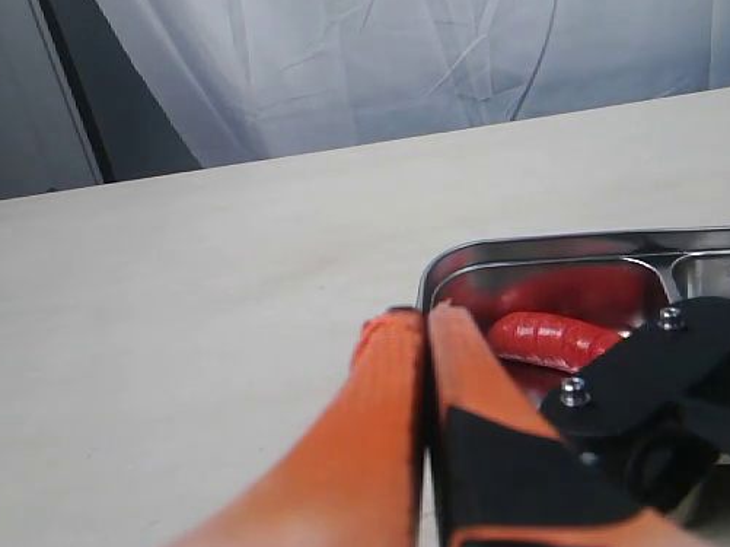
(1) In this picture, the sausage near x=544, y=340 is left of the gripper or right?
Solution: right
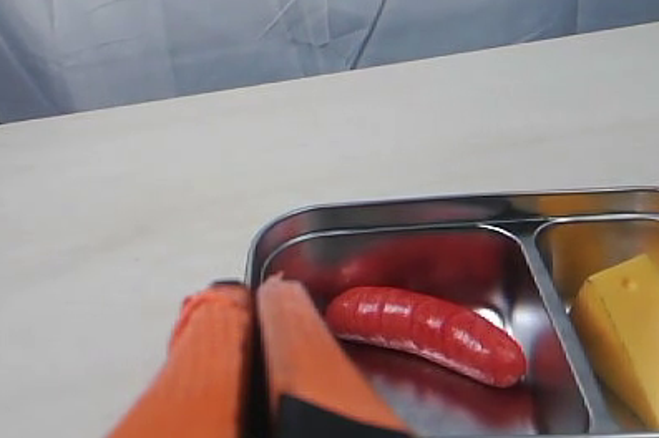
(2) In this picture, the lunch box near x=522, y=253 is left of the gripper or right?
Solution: right
